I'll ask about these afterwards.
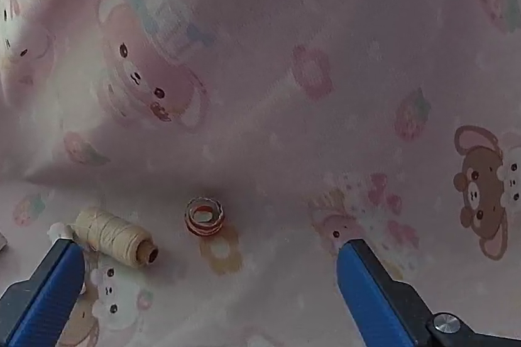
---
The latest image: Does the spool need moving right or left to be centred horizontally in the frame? right
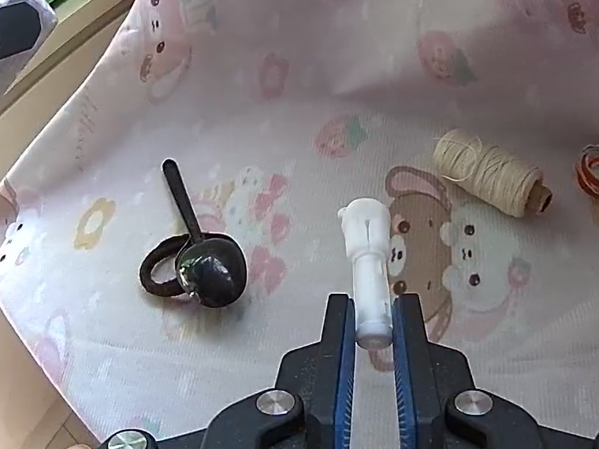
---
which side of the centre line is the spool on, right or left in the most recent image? right
